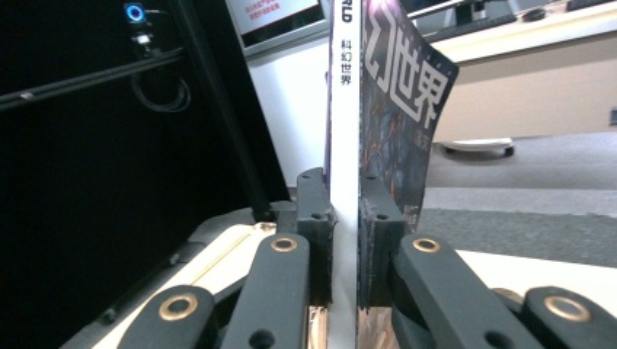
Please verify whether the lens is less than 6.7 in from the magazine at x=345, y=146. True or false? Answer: true
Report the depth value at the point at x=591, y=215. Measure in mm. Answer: 1237 mm
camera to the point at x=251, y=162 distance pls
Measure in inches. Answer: 69.2 in
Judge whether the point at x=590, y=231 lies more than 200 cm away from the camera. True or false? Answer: false
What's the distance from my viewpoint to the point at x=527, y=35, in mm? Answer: 1117 mm
